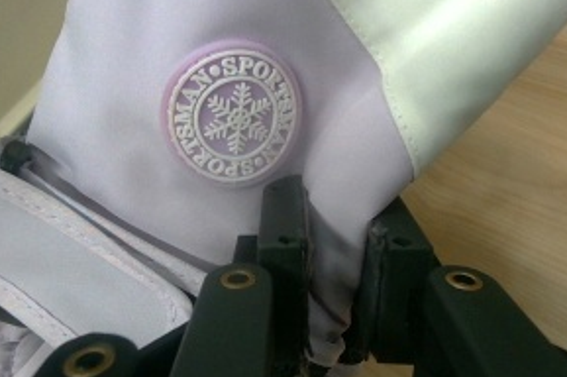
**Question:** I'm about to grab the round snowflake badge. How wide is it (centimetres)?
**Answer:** 2.6 centimetres

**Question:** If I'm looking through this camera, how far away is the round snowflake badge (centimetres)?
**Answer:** 8.6 centimetres

